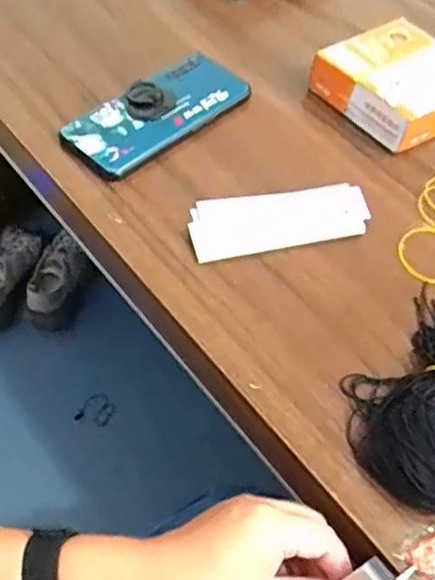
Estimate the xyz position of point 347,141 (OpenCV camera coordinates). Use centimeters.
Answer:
(10.4, -11.8, 54.8)

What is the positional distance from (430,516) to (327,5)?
526 millimetres

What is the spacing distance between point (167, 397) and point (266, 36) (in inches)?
28.61

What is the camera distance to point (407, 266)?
0.462m

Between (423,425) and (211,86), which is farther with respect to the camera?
(211,86)

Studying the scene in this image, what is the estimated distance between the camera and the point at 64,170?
514mm

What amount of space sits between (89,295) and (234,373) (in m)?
0.946

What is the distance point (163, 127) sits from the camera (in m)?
0.526

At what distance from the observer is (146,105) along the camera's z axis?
53.0cm

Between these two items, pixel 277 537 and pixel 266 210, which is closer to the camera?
pixel 277 537

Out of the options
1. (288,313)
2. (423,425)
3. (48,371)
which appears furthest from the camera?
(48,371)

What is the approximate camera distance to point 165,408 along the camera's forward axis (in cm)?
120.4

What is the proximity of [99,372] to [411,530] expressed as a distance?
0.958 m

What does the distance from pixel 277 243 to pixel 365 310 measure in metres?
0.080

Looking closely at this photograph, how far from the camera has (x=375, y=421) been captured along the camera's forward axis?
1.223 feet

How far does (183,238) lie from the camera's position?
467mm

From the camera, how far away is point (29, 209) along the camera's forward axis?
137.7cm

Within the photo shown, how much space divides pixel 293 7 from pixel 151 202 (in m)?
0.308

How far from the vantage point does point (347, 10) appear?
0.680 meters

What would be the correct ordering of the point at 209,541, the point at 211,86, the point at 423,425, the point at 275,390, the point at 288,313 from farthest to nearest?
1. the point at 211,86
2. the point at 288,313
3. the point at 275,390
4. the point at 423,425
5. the point at 209,541

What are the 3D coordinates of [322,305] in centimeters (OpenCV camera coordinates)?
(7.1, 1.2, 43.7)

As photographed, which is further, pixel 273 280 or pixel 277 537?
pixel 273 280

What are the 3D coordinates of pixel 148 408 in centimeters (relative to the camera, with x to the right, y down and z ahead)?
(-13.7, 23.6, 120.6)
